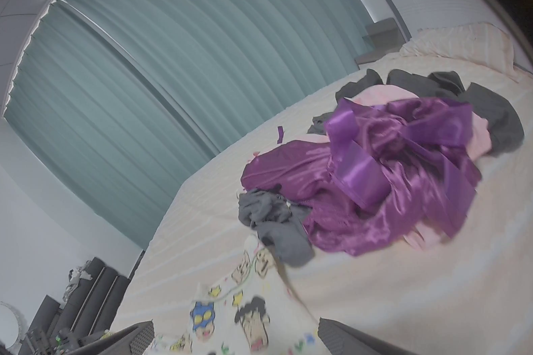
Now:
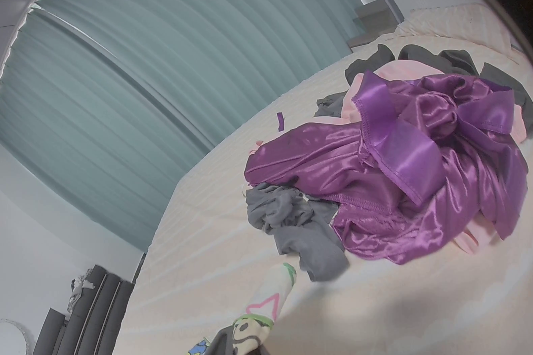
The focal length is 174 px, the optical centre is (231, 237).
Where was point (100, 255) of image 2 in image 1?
[100, 248]
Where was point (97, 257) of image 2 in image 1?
[97, 249]
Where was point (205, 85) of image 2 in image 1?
[215, 93]
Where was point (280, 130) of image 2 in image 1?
[279, 142]
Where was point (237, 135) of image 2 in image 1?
[241, 143]
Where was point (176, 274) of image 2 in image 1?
[173, 264]
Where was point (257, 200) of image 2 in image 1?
[246, 201]
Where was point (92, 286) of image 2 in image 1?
[89, 277]
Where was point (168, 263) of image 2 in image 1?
[167, 256]
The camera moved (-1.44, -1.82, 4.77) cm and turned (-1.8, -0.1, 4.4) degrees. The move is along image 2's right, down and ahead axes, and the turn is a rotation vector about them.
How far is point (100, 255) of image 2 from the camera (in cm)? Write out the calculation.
In image 1: (100, 248)
Lens distortion: too large to triangulate
Estimated depth ~ 169.6 cm
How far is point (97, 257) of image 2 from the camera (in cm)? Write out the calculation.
In image 1: (97, 249)
Lens distortion: too large to triangulate
Estimated depth ~ 166.2 cm
